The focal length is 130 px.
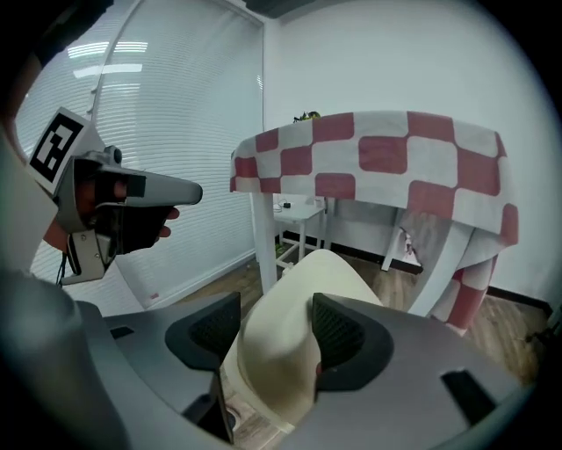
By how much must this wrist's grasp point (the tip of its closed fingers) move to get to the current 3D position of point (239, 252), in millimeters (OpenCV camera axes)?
(-311, 143, 868)

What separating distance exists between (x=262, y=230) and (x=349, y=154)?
314mm

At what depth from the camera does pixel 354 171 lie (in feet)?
0.667

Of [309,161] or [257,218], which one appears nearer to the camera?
[309,161]

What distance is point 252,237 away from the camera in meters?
1.042

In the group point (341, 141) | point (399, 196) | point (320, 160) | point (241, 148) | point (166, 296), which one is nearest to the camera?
point (399, 196)

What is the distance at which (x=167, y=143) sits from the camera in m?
0.445

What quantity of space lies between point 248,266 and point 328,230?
0.685m

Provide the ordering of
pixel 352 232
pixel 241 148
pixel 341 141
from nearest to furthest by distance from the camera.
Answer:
pixel 341 141 → pixel 241 148 → pixel 352 232

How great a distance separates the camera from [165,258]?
0.578 metres

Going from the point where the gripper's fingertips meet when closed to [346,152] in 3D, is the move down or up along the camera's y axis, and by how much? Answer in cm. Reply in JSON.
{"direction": "up", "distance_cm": 18.2}

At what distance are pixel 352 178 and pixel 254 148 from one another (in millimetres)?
265

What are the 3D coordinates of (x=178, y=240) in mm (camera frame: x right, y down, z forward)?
(-561, 74, 623)

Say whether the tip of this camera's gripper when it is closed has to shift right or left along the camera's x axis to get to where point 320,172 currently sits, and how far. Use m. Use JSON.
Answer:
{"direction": "right", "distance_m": 0.084}

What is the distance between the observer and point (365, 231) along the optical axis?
880 mm

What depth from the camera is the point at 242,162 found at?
1.159ft

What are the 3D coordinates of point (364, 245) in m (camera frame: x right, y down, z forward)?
(0.637, 0.143, 0.913)

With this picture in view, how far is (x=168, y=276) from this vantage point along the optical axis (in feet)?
1.959

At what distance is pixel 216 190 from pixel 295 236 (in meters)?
0.830

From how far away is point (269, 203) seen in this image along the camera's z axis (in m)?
0.399

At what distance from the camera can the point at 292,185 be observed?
28.8cm

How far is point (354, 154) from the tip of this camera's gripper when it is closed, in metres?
0.237

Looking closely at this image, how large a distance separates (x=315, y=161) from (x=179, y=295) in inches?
37.64

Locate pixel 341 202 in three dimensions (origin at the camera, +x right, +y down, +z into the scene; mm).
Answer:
(444, -180, 929)

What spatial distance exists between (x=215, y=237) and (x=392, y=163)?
888 mm

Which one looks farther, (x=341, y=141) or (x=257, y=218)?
(x=257, y=218)
